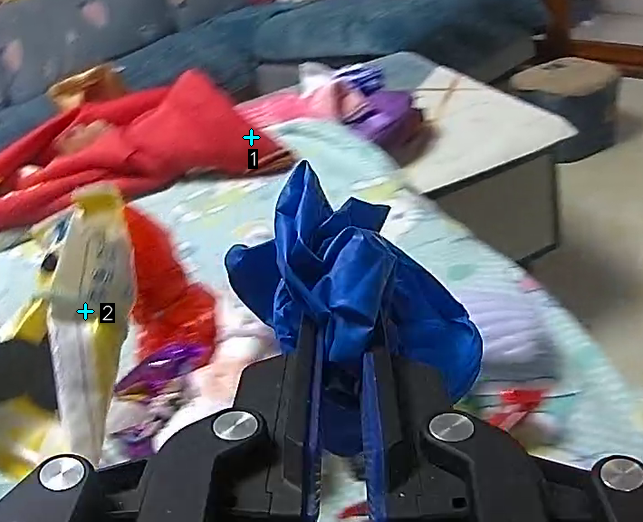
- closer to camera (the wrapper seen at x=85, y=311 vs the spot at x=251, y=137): the wrapper seen at x=85, y=311
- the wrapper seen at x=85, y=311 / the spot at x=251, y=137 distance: 469 millimeters
